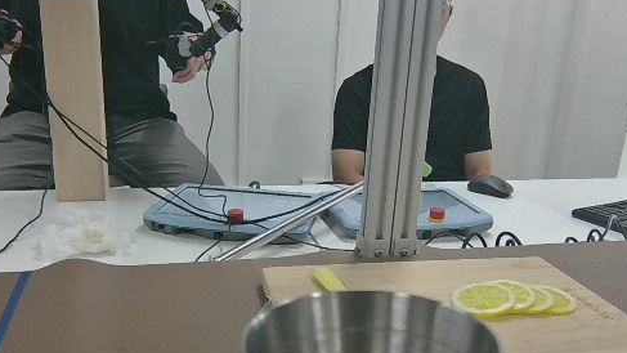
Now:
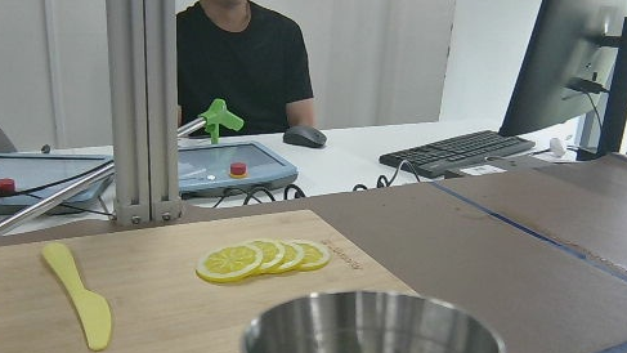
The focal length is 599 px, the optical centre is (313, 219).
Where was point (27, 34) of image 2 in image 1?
[223, 81]
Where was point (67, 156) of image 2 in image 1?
[279, 192]
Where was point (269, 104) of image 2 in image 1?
[448, 154]
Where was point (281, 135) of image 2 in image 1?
[465, 184]
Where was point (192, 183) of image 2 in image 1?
hidden
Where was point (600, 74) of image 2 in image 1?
out of view
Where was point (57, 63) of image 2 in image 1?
[245, 108]
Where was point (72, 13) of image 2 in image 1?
[263, 63]
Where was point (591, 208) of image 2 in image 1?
out of view
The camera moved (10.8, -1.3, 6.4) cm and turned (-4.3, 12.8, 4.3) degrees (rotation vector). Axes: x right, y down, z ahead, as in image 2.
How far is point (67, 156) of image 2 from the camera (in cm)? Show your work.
Match in image 1: (279, 192)
Lens distortion: small
Without the rotation = (279, 192) rotated by (4.3, -12.8, -4.3) degrees = (136, 153)
Disparity in x = 136 - 67 = 69 px
Pixels from centre = 136 - 313 = -177 px
Depth = (focal length × move right - pixels from centre × move ahead) / disparity = (599 × 10.8 - (-177) × 6.4) / 69 = (6469.2 - (-1132.8)) / 69 = 7602 / 69 = 110.2 cm
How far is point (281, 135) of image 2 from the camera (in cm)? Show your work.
Match in image 1: (465, 184)
Lens distortion: small
Without the rotation = (465, 184) rotated by (4.3, -12.8, -4.3) degrees = (324, 134)
Disparity in x = 324 - 281 = 43 px
Pixels from centre = 324 - 313 = 11 px
Depth = (focal length × move right - pixels from centre × move ahead) / disparity = (599 × 10.8 - 11 × 6.4) / 43 = (6469.2 - 70.4) / 43 = 6398.8 / 43 = 148.8 cm
